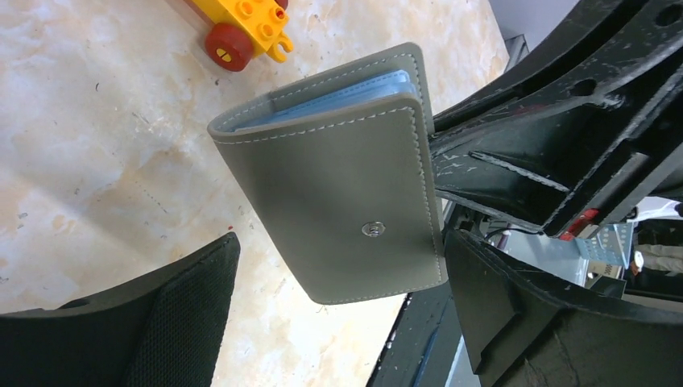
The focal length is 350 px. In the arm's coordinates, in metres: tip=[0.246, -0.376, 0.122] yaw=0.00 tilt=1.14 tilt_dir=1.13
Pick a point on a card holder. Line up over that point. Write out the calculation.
Card holder: pixel (338, 193)
Going straight down, the gripper lands at: (347, 238)
Offset right in the image ≈ -0.021 m
Offset up in the image ≈ 0.017 m
Image right, in the arm's axes = (cos(yaw), sin(yaw)) = (cos(0.00), sin(0.00)) = (1.000, 0.000)
Image up, in the arm's axes = (-sin(yaw), cos(yaw)) = (0.000, 1.000)
Move = offset right × image right + offset up × image up = -0.021 × (1.000, 0.000) + 0.017 × (0.000, 1.000) = (-0.021, 0.017) m
New position = tip + move = (0.246, -0.376) + (-0.021, 0.017) = (0.225, -0.359) m
Distance to move = √((-0.021)² + 0.017²) = 0.027 m
Already lined up (within 0.02 m)? 0.027 ≥ 0.02, so no
